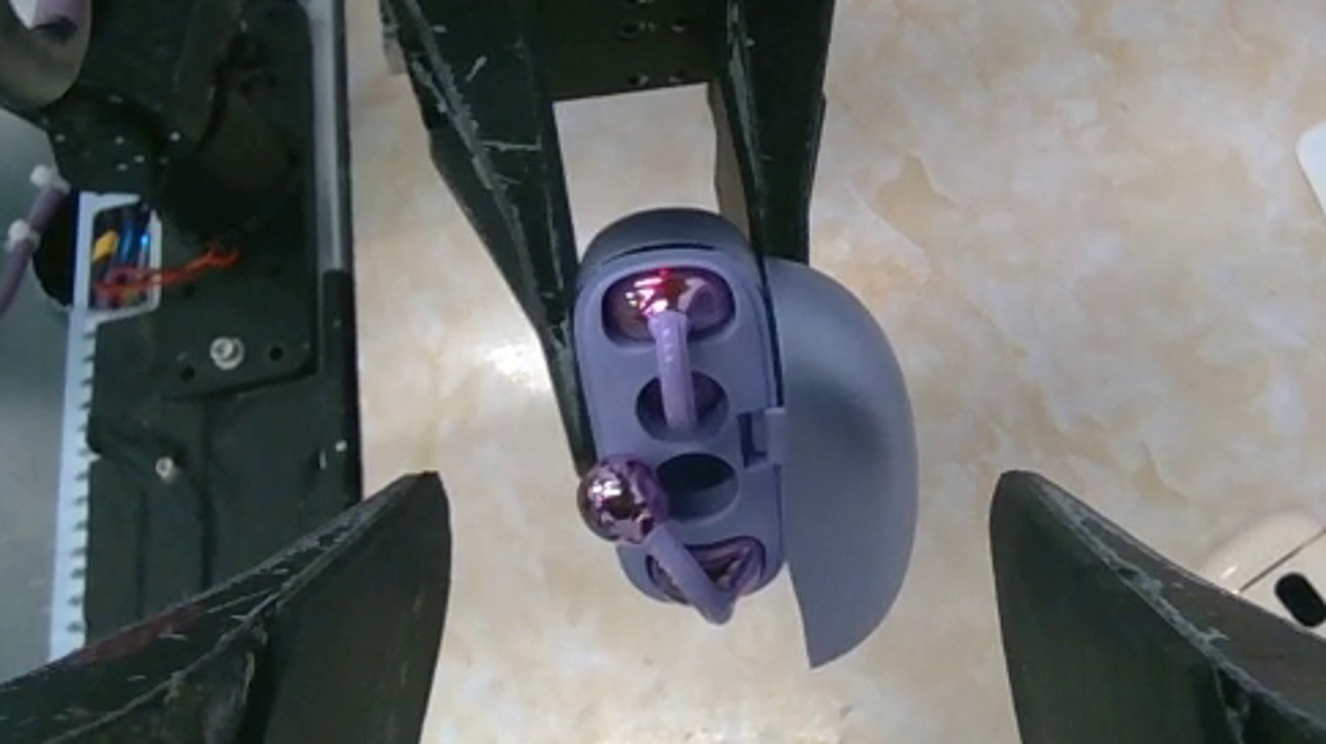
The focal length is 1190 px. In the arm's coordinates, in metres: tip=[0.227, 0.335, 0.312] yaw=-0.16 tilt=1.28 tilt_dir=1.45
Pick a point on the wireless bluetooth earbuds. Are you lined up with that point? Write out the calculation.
Wireless bluetooth earbuds: pixel (652, 304)
Spot straight below the gripper: (744, 546)
Error right in the picture ≈ -0.009 m
Error up in the picture ≈ 0.027 m
Picture right, in the arm's axes = (cos(yaw), sin(yaw)) = (cos(-0.16), sin(-0.16)) = (0.987, -0.159)
Picture up, in the arm's axes = (-sin(yaw), cos(yaw)) = (0.159, 0.987)
Move = error right * picture right + error up * picture up = -0.009 * (0.987, -0.159) + 0.027 * (0.159, 0.987) = (-0.005, 0.028) m
Target = tip + move = (0.227, 0.335) + (-0.005, 0.028) = (0.222, 0.363) m
Length of the move = sqrt((-0.005)^2 + 0.028^2) = 0.028 m
Lined up (within 0.02 m)? 0.028 >= 0.02, so no
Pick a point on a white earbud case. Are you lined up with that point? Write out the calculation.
White earbud case: pixel (1289, 578)
Spot straight below the gripper: (744, 546)
Error right in the picture ≈ 0.155 m
Error up in the picture ≈ 0.042 m, after correcting for the viewing angle (in raw pixels, the point is below the landing spot)
Picture right, in the arm's axes = (cos(yaw), sin(yaw)) = (cos(-0.16), sin(-0.16)) = (0.987, -0.159)
Picture up, in the arm's axes = (-sin(yaw), cos(yaw)) = (0.159, 0.987)
Move = error right * picture right + error up * picture up = 0.155 * (0.987, -0.159) + 0.042 * (0.159, 0.987) = (0.160, 0.017) m
Target = tip + move = (0.227, 0.335) + (0.160, 0.017) = (0.387, 0.352) m
Length of the move = sqrt(0.160^2 + 0.017^2) = 0.161 m
Lined up (within 0.02 m)? 0.161 >= 0.02, so no
